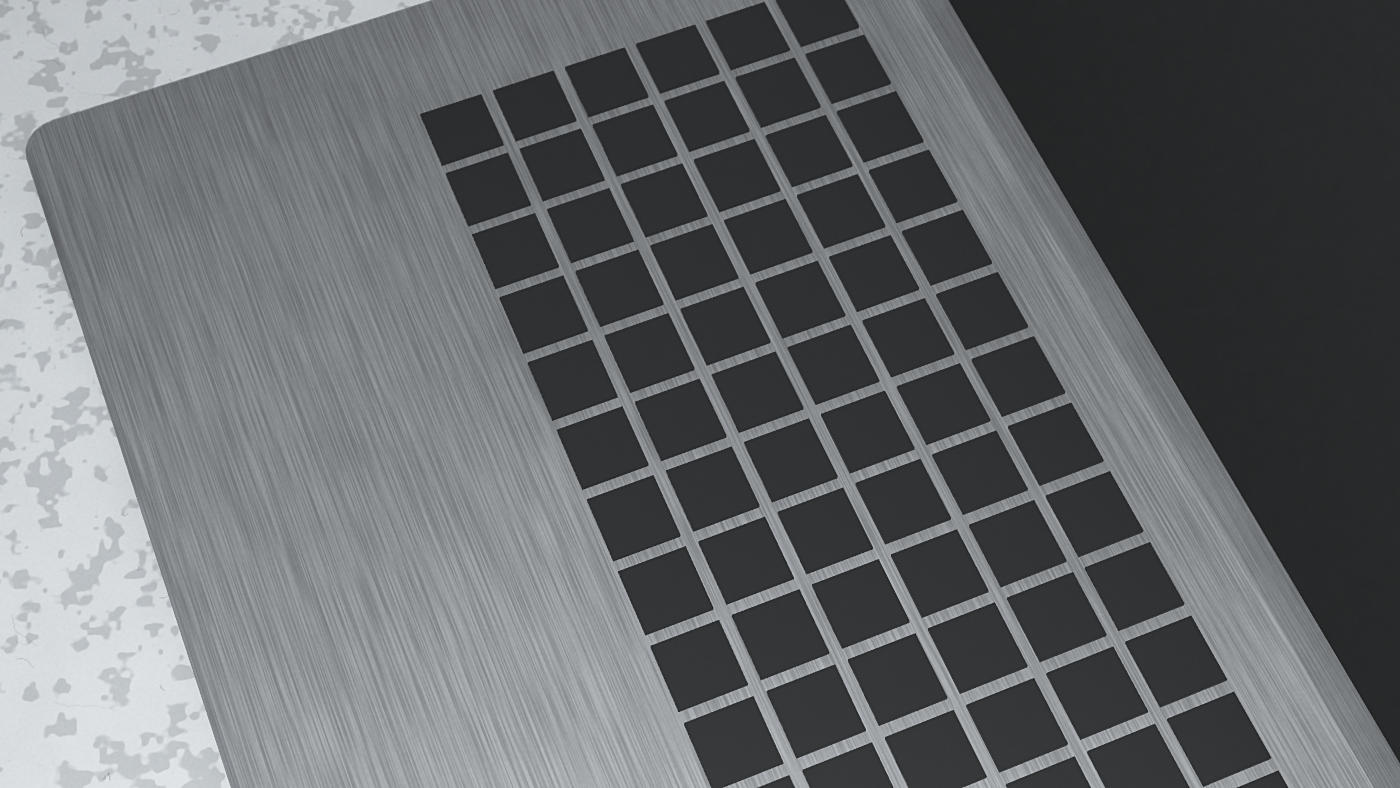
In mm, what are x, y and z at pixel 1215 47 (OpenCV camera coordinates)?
(112, -75, 490)

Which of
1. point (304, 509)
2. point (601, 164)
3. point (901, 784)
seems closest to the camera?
point (901, 784)

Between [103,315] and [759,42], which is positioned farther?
[759,42]

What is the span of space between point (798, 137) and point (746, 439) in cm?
8.4

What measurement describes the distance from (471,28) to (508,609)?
0.160 meters

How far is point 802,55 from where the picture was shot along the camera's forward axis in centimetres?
56.2

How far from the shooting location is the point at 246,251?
53.4cm

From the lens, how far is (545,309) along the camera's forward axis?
52.5 centimetres

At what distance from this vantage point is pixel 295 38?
580mm

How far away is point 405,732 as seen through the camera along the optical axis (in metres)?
0.475

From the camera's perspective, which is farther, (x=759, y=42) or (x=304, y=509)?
(x=759, y=42)

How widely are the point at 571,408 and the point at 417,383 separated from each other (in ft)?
0.119

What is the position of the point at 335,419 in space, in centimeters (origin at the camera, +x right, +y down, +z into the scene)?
(-8.3, 0.6, 51.2)

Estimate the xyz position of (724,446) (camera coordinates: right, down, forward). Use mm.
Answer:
(6, 12, 509)

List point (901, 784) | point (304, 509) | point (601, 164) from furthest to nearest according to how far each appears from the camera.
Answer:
point (601, 164) → point (304, 509) → point (901, 784)

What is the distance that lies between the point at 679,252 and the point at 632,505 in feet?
0.221

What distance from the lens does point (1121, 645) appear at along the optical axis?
19.11 inches

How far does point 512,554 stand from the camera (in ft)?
1.625

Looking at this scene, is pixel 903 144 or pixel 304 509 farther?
pixel 903 144

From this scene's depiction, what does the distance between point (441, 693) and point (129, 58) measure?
0.657 ft

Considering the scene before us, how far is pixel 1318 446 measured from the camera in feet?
1.557

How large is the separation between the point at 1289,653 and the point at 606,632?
0.147 m

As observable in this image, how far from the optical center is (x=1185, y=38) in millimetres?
497
